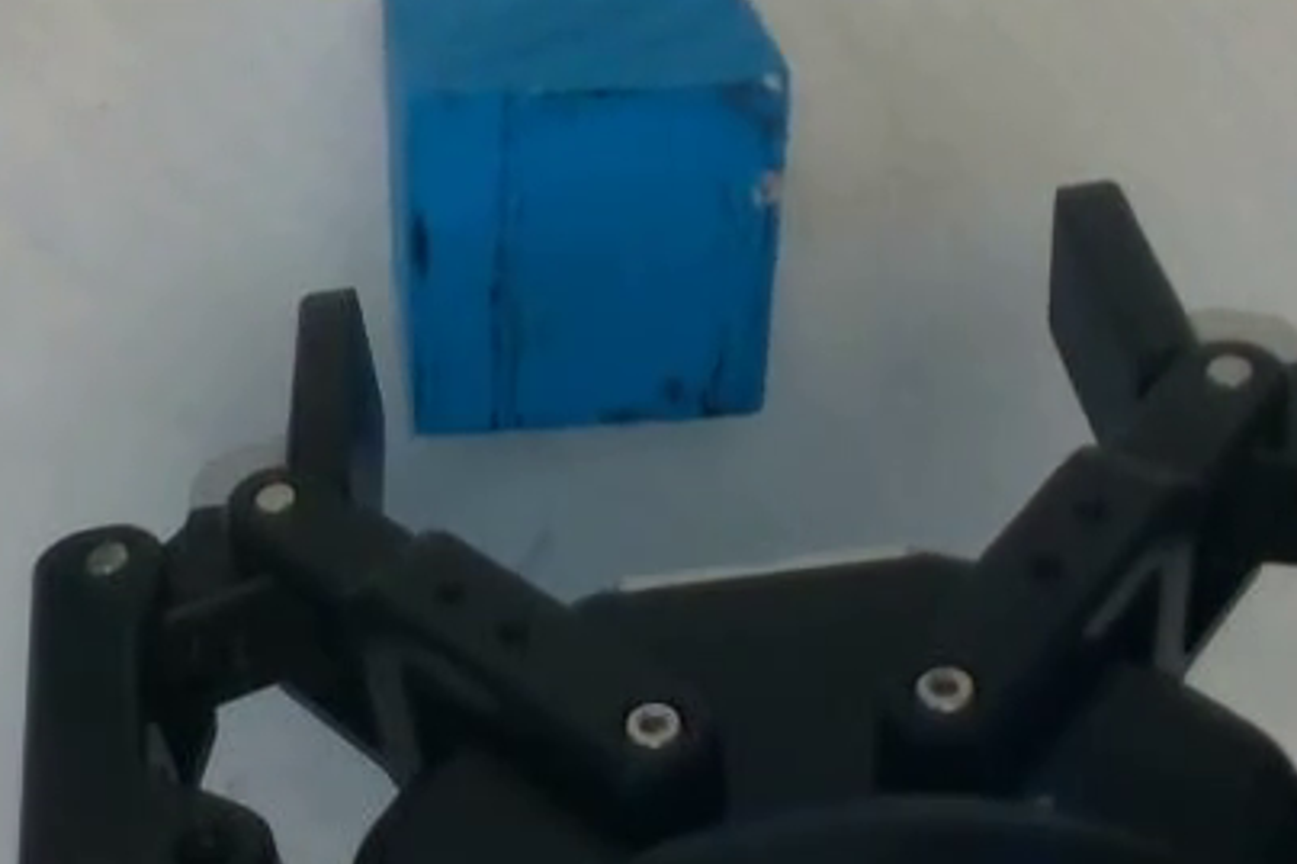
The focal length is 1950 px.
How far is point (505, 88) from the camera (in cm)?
24.0
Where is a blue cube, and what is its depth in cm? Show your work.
Position in the image: (582, 107)
Edges: (392, 200), (780, 183)
Apparent size = √((780 − 392)² + (200 − 183)²) = 388 px
Physical size ≈ 5.0 cm
Distance from the camera = focal length × physical size / apparent size = 1950 × 5.0 / 388 = 25.1 cm
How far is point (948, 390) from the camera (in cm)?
32.6
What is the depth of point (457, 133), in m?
0.24
